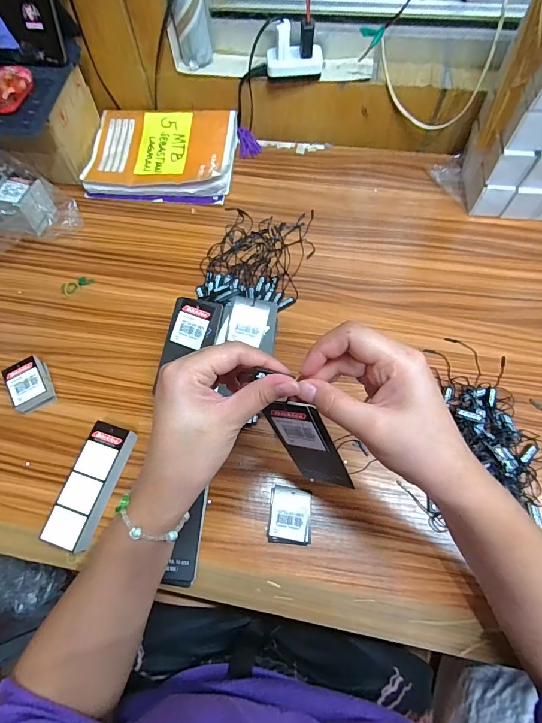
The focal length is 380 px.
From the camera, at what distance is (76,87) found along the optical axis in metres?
0.524

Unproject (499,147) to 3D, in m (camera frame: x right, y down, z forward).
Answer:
(0.257, -0.238, 0.463)

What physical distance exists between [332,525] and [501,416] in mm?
210

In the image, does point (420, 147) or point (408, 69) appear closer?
point (408, 69)

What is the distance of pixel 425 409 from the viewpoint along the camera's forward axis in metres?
0.218

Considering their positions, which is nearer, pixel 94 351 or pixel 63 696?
pixel 63 696

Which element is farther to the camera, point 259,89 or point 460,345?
point 259,89

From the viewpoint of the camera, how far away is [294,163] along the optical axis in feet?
1.899

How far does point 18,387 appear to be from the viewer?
39.7 centimetres

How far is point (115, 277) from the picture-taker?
0.498 meters

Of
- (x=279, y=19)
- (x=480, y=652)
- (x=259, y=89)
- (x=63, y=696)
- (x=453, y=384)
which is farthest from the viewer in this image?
(x=259, y=89)

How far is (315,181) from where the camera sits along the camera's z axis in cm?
56.5

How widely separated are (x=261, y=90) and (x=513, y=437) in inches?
21.40

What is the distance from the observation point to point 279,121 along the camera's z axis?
0.592 metres

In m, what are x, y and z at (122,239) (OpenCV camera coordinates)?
(-0.204, -0.163, 0.526)

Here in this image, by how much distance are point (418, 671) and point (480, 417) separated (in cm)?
28.0

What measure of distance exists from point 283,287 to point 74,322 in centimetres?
26.4

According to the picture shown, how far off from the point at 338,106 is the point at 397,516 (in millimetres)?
542

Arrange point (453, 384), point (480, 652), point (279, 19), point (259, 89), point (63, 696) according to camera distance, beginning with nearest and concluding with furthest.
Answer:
point (63, 696) → point (480, 652) → point (453, 384) → point (279, 19) → point (259, 89)

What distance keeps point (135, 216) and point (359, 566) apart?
51.7cm

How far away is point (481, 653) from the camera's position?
12.48 inches

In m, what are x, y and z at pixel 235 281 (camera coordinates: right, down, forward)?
(-0.046, -0.094, 0.476)

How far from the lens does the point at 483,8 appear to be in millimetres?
507
